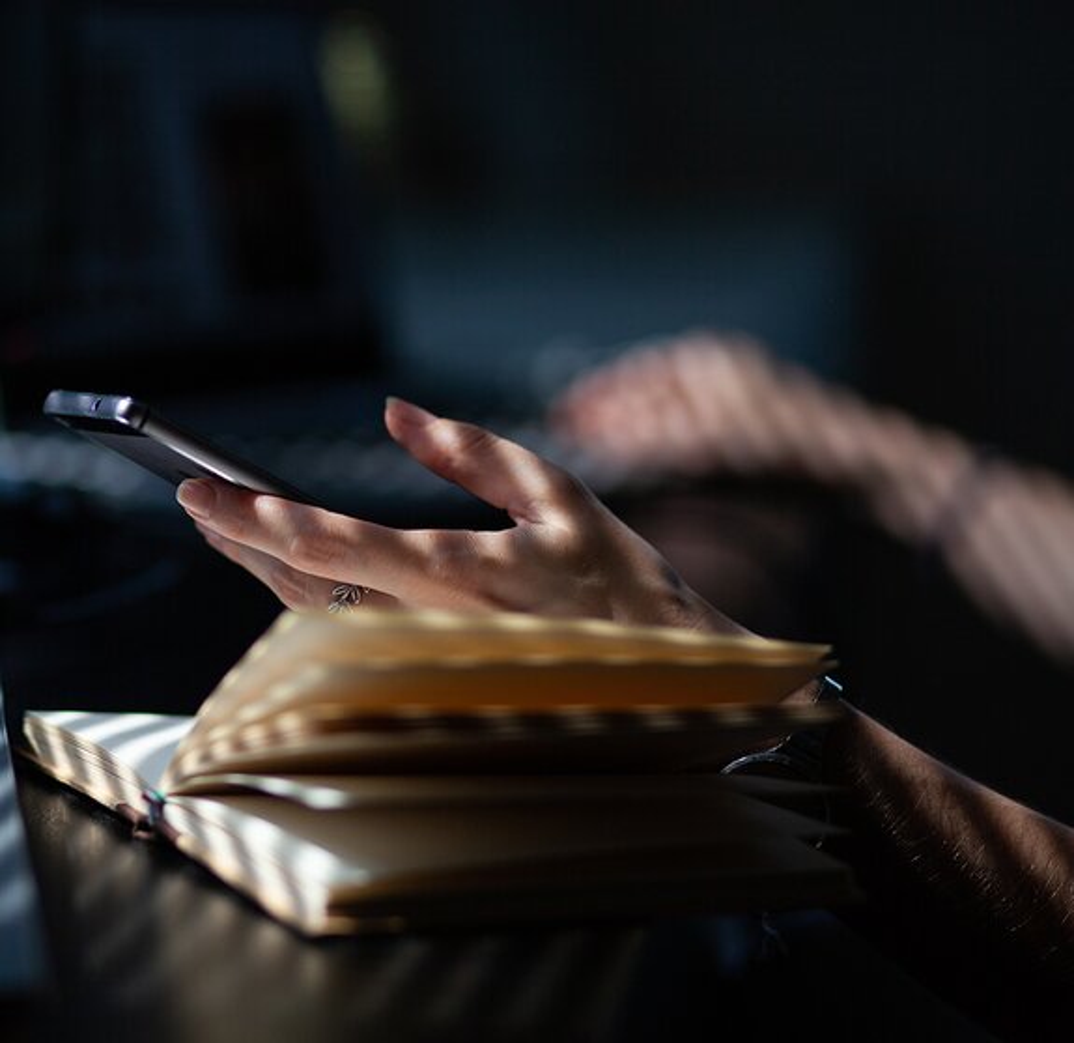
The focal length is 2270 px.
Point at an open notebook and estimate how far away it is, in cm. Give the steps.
Position in the image: (467, 769)
Opposite edges: (30, 752), (820, 825)
Size in the image = √((820 − 30)² + (825 − 752)²) = 793 px
Real size ≈ 17.4 cm
Depth = focal length × real size ÷ size in the image = 2270 × 17.4 ÷ 793 = 49.8 cm
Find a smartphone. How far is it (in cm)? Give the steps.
Position in the image: (159, 442)
Opposite edges: (45, 399), (314, 503)
Size in the image = √((314 − 45)² + (503 − 399)²) = 288 px
Real size ≈ 7.2 cm
Depth = focal length × real size ÷ size in the image = 2270 × 7.2 ÷ 288 = 56.8 cm
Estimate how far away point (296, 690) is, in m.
0.477
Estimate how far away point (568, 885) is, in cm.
50.0
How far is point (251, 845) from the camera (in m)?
0.503
